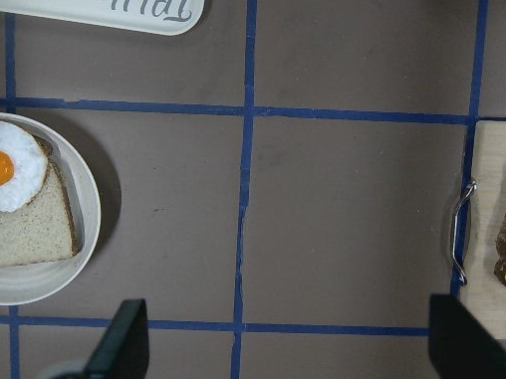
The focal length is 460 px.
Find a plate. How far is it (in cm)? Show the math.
Position in the image: (13, 284)
Edge pixels: (15, 114), (15, 303)
Size in pixels = 303 − 114 = 189 px
Physical size ≈ 19.8 cm
Depth = focal length × physical size ÷ size in pixels = 460 × 19.8 ÷ 189 = 48.2 cm
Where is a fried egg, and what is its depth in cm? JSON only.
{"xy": [0, 162], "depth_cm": 45.3}
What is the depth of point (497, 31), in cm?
47.8
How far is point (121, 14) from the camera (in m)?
0.466
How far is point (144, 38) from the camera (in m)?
0.472
